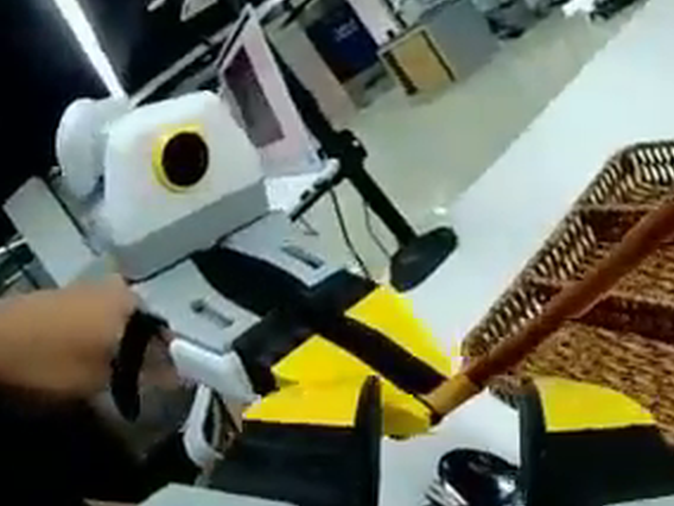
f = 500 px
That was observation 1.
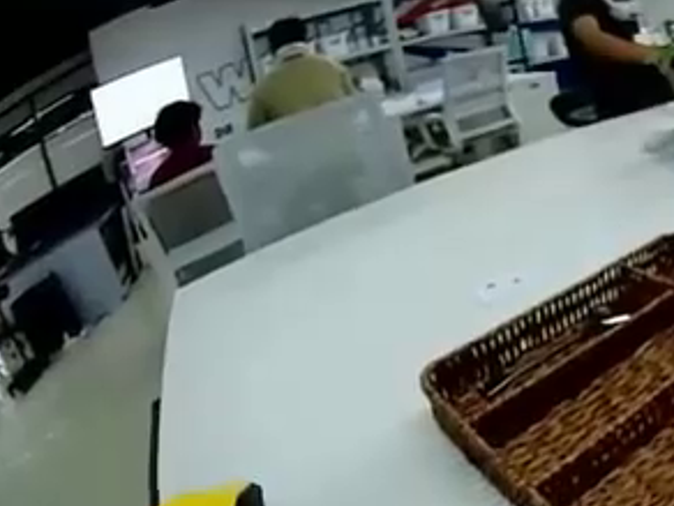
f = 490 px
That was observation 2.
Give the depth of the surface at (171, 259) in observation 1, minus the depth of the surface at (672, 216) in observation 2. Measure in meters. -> -0.39 m
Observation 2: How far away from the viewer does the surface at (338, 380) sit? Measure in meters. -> 0.54 m
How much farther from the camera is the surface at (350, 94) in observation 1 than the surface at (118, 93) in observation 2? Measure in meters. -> 3.34 m
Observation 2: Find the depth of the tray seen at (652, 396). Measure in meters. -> 0.29 m
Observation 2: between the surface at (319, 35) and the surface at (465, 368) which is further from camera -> the surface at (319, 35)
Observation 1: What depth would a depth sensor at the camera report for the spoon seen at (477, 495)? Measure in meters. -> 0.28 m
